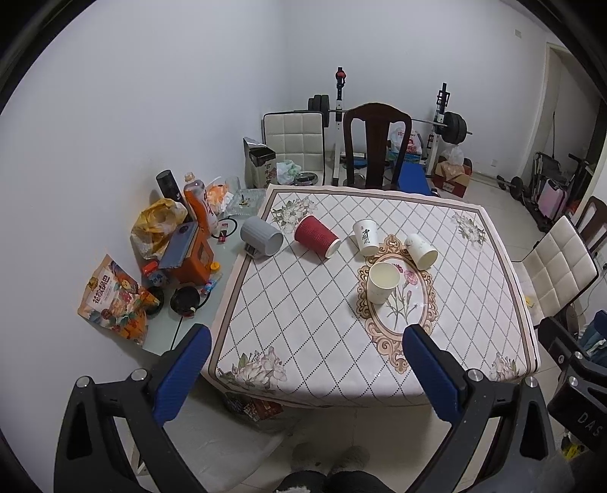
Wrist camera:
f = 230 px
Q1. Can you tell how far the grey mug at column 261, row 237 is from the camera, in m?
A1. approximately 0.614 metres

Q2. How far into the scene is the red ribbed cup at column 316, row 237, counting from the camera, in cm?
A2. approximately 61.3 centimetres

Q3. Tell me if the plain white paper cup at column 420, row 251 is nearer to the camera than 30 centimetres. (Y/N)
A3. N

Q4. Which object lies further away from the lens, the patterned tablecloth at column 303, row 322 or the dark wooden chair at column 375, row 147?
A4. the dark wooden chair

